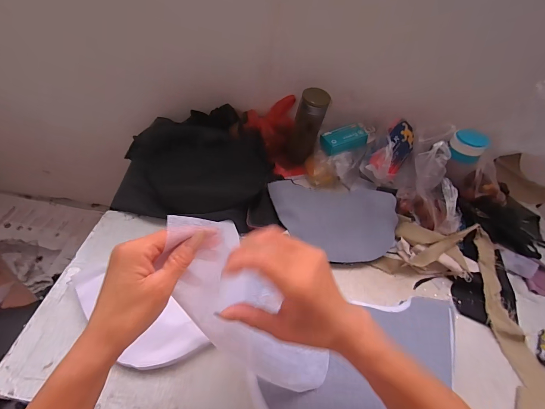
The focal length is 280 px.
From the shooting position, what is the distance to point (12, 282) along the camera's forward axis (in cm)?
88.5

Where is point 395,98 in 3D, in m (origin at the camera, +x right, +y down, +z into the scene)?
(0.303, -0.261, 0.702)

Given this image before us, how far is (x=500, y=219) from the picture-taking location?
2.081ft

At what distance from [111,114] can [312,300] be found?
1617 mm

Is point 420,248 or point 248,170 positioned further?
point 248,170

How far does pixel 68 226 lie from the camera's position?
3.545 ft

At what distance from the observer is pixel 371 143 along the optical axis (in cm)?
68.5

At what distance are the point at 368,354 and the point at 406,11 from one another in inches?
28.39

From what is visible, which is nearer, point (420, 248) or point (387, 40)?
point (420, 248)

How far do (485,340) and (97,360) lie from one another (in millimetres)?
572

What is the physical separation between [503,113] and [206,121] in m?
0.664

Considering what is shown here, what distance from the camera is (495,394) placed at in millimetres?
439

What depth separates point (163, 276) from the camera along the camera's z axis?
0.233 m

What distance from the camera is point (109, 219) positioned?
0.582 meters

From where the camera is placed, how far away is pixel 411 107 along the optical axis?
693 mm

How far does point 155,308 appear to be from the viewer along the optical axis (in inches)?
8.98

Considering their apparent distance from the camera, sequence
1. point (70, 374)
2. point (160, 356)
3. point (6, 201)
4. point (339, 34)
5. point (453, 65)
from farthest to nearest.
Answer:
1. point (6, 201)
2. point (339, 34)
3. point (453, 65)
4. point (160, 356)
5. point (70, 374)

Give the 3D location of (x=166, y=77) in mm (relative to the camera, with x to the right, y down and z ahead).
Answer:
(-557, -665, 1480)

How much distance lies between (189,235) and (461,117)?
662mm

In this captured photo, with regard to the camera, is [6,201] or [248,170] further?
[6,201]

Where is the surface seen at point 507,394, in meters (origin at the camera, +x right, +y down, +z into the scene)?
(0.357, 0.290, 0.437)

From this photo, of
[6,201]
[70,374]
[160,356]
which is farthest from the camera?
[6,201]

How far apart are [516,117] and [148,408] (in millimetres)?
806
